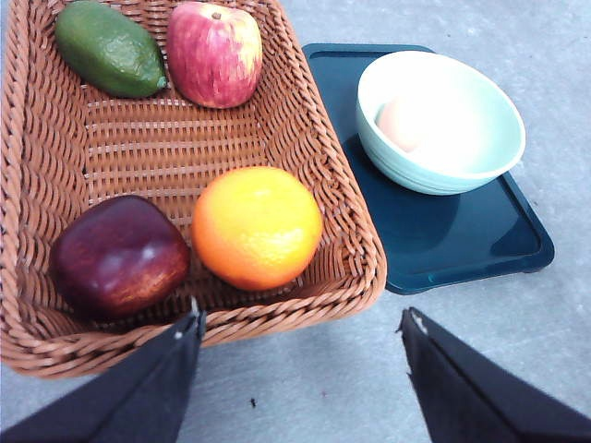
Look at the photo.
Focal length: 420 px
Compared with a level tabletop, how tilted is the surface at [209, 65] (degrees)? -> Around 68°.
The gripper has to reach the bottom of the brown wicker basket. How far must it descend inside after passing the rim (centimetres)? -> Around 5.5 centimeters.
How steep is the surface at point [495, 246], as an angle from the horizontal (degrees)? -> Around 1°.
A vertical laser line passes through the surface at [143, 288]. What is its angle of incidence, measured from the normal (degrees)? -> Around 58°.
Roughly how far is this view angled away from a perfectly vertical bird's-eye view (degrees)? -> Around 34°.
